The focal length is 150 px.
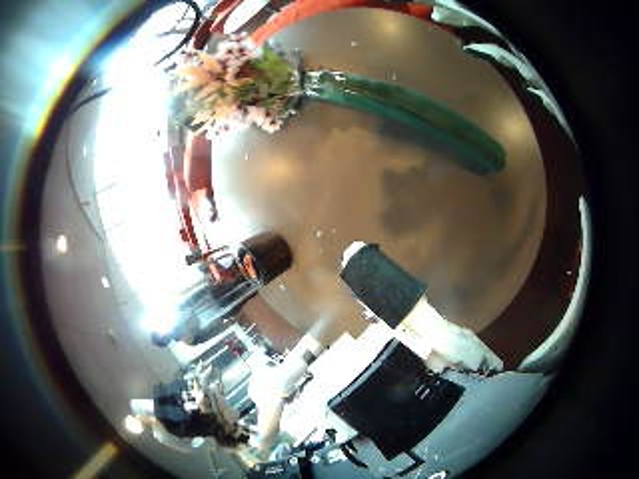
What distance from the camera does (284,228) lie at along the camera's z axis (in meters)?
0.35

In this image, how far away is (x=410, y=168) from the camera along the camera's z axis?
6.39 inches

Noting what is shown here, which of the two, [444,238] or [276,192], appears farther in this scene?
[276,192]

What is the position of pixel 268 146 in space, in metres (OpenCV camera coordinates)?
(-0.099, -0.189, 0.284)

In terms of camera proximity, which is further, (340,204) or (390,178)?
(340,204)

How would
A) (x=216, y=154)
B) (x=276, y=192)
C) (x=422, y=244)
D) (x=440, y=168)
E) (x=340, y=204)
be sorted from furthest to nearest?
1. (x=216, y=154)
2. (x=276, y=192)
3. (x=340, y=204)
4. (x=422, y=244)
5. (x=440, y=168)

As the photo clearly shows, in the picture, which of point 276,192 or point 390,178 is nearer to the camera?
point 390,178

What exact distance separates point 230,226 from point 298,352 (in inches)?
20.99

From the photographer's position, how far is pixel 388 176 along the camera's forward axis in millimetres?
183

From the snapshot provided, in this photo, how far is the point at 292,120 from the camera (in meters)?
0.23

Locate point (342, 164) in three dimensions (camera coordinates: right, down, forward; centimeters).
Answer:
(4.2, -10.8, 21.4)

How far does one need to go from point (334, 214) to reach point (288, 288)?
0.29m

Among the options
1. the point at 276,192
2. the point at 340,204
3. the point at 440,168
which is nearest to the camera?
the point at 440,168

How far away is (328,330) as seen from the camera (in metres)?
0.41

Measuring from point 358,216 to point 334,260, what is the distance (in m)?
0.10

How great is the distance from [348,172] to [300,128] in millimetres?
120

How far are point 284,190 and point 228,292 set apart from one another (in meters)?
0.23

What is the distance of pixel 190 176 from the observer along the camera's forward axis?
3.867ft

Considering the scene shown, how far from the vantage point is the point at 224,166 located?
0.42 meters

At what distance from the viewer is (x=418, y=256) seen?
0.639 ft

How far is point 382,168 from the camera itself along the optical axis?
18.4 cm

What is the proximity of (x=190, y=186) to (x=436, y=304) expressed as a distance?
6.520 feet

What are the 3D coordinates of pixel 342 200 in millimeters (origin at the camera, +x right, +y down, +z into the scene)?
(44, -57, 238)
